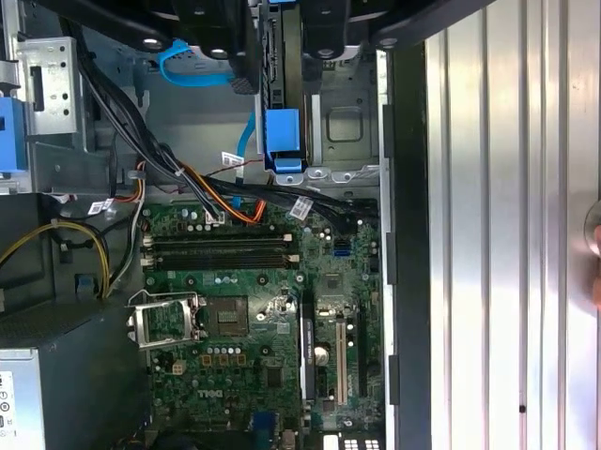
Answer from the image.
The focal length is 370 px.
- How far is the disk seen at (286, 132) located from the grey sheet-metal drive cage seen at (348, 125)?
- The distance of the disk seen at (286, 132) from the grey sheet-metal drive cage seen at (348, 125) is about 0.166 m.
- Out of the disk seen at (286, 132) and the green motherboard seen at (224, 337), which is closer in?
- In the comparison between the disk seen at (286, 132) and the green motherboard seen at (224, 337), the closer to the camera is the disk.
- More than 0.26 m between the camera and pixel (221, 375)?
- Yes.
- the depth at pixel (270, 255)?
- The camera's distance to pixel (270, 255) comes out to 0.371 m.
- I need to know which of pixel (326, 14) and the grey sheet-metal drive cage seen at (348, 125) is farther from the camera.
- Measured from the camera, the farther of pixel (326, 14) and the grey sheet-metal drive cage seen at (348, 125) is the grey sheet-metal drive cage seen at (348, 125).
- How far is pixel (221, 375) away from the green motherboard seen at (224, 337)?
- Measured point to point, pixel (221, 375) and the green motherboard seen at (224, 337) are 0.042 m apart.
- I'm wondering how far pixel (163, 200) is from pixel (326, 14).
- The real-world distance between pixel (326, 14) and pixel (163, 200) is approximately 0.339 m.
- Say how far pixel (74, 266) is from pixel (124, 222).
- The distance separating pixel (74, 266) and pixel (124, 222) is roughly 0.077 m.
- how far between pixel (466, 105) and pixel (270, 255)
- The distance of pixel (466, 105) from pixel (270, 255) is about 0.253 m.
